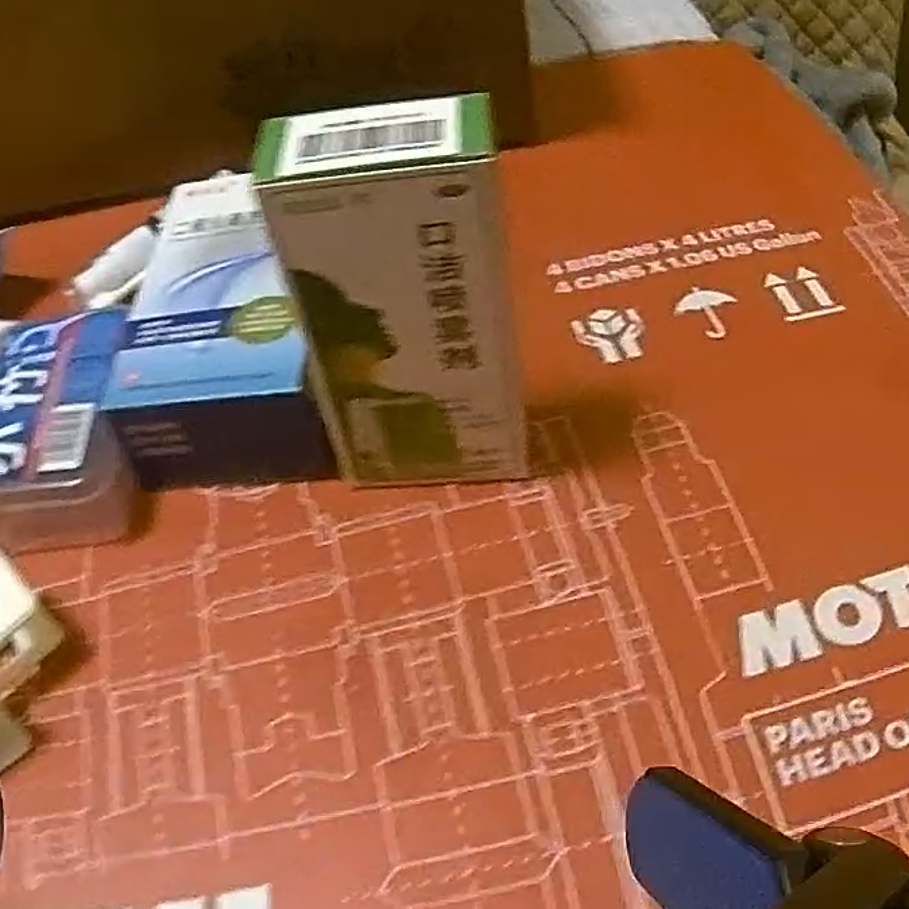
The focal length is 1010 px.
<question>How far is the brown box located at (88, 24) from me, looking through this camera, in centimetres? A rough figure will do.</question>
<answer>36</answer>
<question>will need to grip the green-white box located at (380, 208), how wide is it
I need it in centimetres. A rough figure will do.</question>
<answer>5</answer>
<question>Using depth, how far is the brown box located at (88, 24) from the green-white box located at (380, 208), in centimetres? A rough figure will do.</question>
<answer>21</answer>
